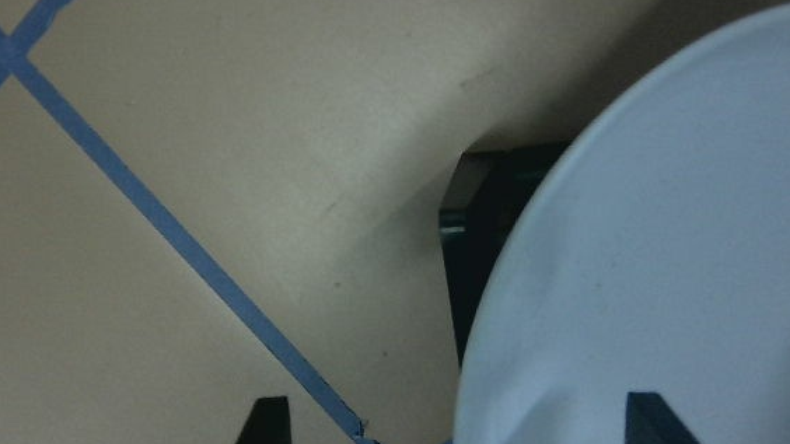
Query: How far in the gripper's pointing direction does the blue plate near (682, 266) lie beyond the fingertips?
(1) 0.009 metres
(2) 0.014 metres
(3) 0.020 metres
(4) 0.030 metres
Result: 4
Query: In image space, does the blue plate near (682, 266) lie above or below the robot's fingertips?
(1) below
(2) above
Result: 2
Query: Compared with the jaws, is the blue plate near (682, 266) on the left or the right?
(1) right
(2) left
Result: 1
